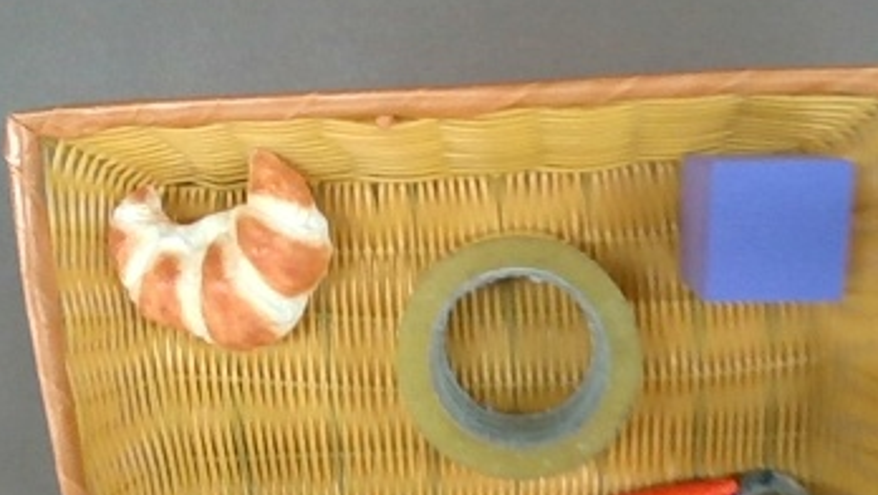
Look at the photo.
A case fits the tape snugly. Would there be room to spare if the basket at 172,430 were put in it instead?
no
If you resized a life-size image of the tape to match the actual dimensions of the basket at 172,430, would you be enlarging it?
yes
